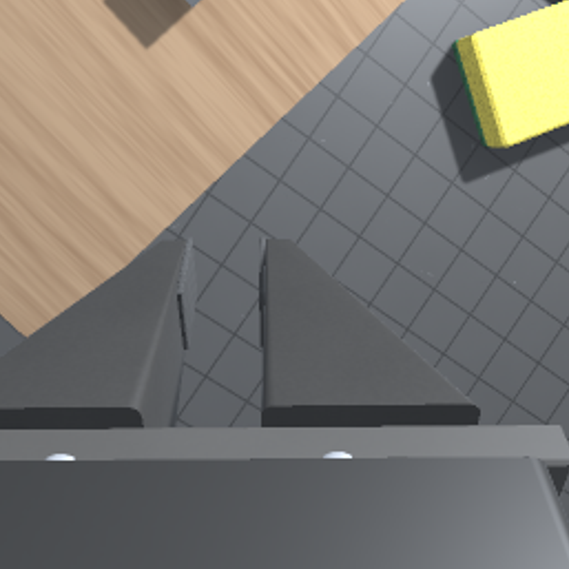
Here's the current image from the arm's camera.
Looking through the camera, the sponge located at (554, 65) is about 378 millimeters away.
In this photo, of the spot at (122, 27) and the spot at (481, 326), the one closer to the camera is the spot at (122, 27).
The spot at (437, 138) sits 403 millimeters from the camera.
